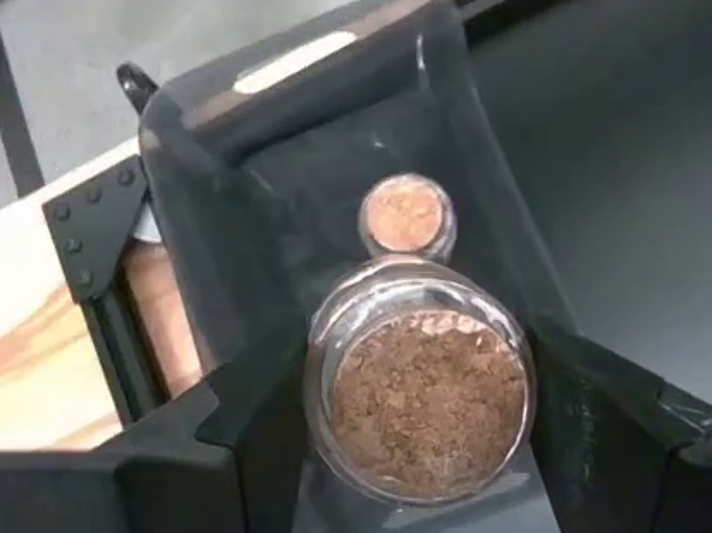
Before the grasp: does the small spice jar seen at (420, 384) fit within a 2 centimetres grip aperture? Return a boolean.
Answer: false
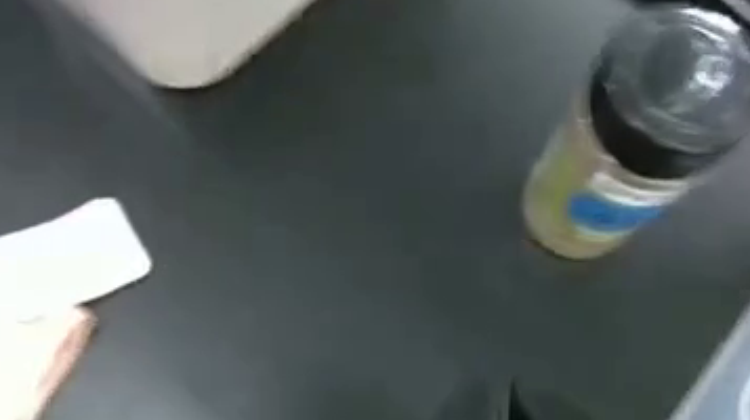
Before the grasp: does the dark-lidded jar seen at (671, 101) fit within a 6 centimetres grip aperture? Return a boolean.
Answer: true
